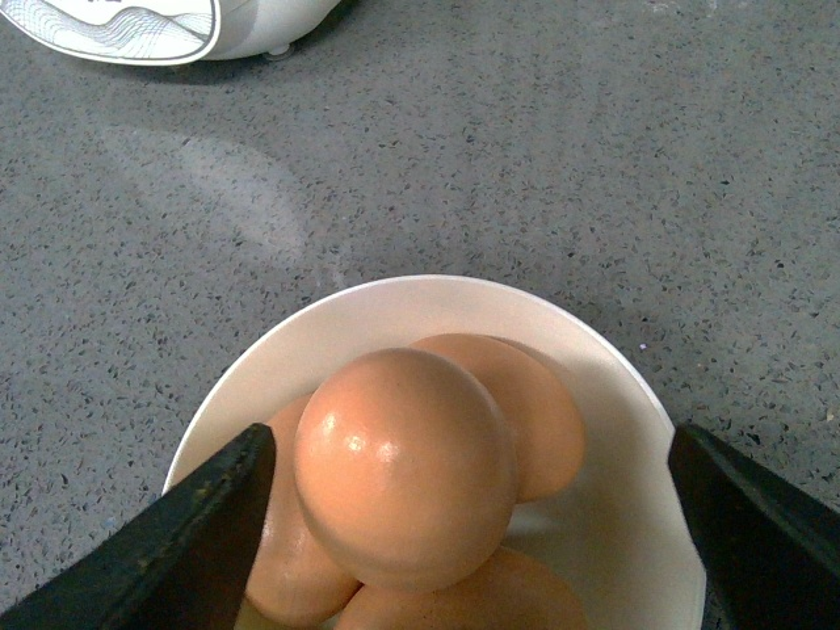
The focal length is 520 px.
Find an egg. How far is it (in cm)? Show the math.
Pixel: (407, 458)
Opposite edges: (405, 348), (405, 588)
Apparent span = 588 - 348 = 240 px
True span ≈ 4.2 cm
Distance from the camera = focal length · true span / apparent span = 520 · 4.2 / 240 = 9.1 cm
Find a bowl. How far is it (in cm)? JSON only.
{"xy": [643, 571], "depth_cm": 11.0}
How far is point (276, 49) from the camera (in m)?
0.287
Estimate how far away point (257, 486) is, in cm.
9.3
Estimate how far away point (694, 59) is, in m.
0.250
